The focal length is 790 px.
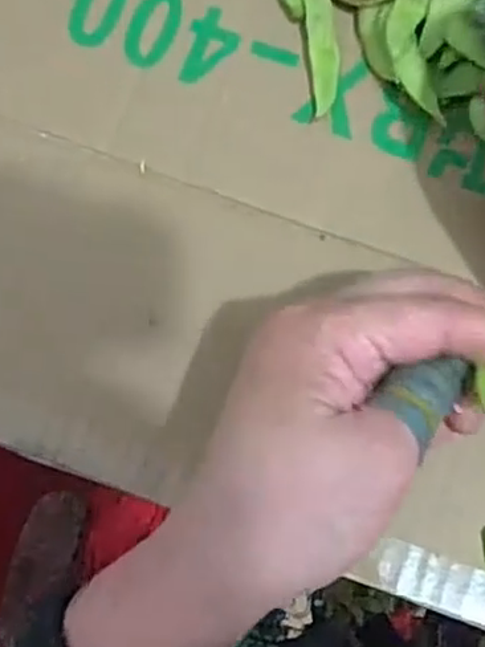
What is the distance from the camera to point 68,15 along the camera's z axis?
1.031 feet

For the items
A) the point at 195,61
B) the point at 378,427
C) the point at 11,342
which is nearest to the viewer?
the point at 378,427

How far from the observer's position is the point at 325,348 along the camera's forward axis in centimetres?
22.2

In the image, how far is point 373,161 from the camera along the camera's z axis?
12.21 inches

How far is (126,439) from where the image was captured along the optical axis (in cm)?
28.5

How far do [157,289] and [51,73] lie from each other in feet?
0.313

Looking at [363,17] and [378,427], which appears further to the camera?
[363,17]

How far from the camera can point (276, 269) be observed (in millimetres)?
300

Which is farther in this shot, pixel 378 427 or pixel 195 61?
pixel 195 61

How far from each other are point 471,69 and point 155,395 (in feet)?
0.559

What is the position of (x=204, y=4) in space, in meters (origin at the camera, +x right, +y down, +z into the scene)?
(-0.015, -0.128, 0.320)

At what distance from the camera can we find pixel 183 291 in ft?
0.964

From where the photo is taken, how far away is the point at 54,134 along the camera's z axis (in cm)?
30.2

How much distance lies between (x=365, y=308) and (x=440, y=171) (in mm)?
103

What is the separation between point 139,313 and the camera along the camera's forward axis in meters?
0.293

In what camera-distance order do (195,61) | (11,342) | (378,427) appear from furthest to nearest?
(195,61), (11,342), (378,427)

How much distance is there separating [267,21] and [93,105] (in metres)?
0.077

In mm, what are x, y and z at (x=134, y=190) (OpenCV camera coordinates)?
(-41, -51, 301)

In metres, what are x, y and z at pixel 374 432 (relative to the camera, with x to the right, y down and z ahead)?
(0.036, 0.030, 0.216)

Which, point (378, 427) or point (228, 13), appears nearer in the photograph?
point (378, 427)

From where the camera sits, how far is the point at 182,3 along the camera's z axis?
1.049 feet

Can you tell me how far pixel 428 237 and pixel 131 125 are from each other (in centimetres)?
12.2
